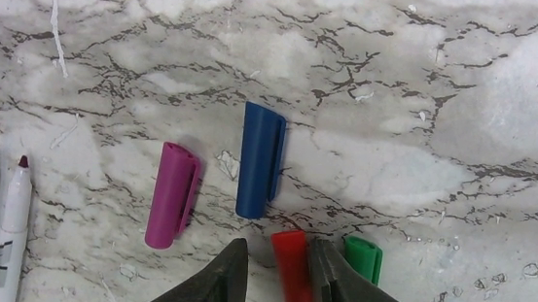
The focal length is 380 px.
A straight line from the pen at pixel 13,235 to the red cap at pixel 289,243 would be 118 millimetres long.
A grasp on the purple cap at pixel 179,168 requires a jaw opening of about 15 millimetres.
The span of the purple cap at pixel 179,168 along its longest direction is 40 millimetres.
